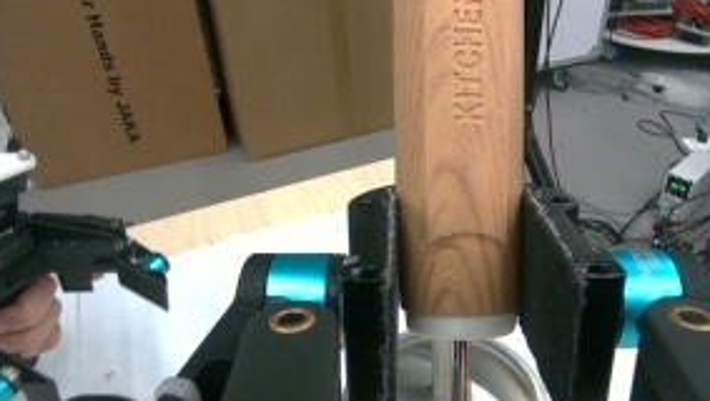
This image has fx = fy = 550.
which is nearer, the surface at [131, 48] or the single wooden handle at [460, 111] single wooden handle at [460, 111]
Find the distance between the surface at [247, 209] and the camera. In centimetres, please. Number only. 64.0
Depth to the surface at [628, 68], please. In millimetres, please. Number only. 2537
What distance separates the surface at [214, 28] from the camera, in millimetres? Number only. 1791
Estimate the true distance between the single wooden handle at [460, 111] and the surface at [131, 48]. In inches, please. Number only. 72.3
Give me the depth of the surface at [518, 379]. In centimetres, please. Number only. 39.2
